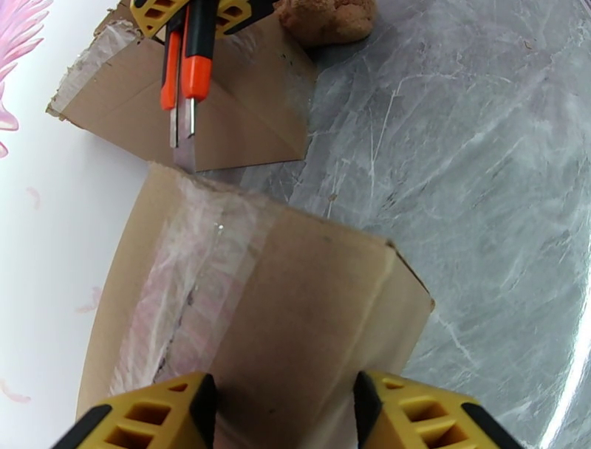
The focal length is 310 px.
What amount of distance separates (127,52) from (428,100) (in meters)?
0.261

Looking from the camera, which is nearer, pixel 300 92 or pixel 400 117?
pixel 400 117

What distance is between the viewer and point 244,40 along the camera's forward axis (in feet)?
0.749

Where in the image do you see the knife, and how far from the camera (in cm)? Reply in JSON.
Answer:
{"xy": [195, 66], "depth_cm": 12.2}

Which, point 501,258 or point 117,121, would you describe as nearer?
point 501,258

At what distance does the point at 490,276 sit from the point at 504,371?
0.238ft

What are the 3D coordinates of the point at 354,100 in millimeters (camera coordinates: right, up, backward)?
(69, 136, -299)

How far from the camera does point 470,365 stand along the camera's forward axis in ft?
0.577

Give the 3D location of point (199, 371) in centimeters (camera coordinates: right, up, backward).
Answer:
(-2.8, -4.3, -8.6)

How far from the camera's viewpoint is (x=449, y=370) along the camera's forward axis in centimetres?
18.4

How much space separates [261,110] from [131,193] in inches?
13.48

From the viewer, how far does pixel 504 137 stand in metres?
0.203

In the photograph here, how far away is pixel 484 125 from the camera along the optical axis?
21.6 cm

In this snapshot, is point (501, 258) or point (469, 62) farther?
point (469, 62)

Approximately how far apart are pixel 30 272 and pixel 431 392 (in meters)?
0.527

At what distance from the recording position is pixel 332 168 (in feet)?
0.956

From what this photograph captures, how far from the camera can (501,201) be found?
0.195 m

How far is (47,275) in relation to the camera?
376 mm
